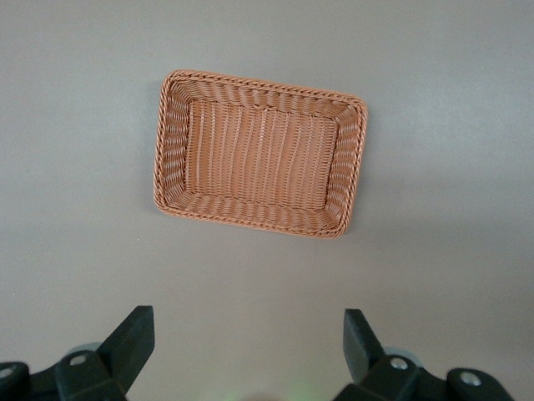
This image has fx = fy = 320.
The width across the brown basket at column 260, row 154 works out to 24 centimetres.
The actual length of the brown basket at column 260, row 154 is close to 34 centimetres.
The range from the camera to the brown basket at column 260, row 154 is 60 centimetres.
